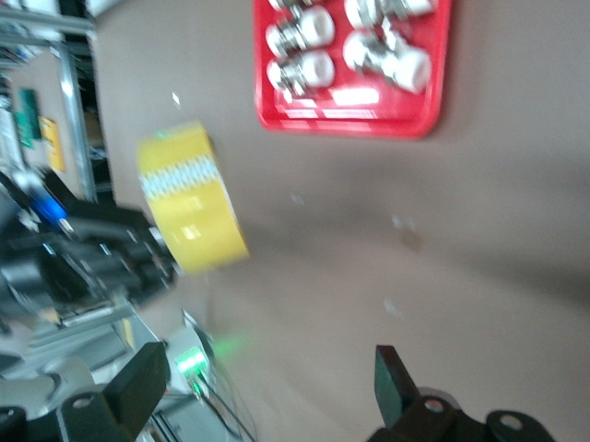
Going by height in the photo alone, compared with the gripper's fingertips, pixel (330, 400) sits lower.
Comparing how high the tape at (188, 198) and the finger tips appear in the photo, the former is higher.
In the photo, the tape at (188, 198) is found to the left of the gripper.
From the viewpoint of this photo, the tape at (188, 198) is 0.273 m away.
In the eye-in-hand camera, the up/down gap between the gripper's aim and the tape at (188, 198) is 0.065 m up.
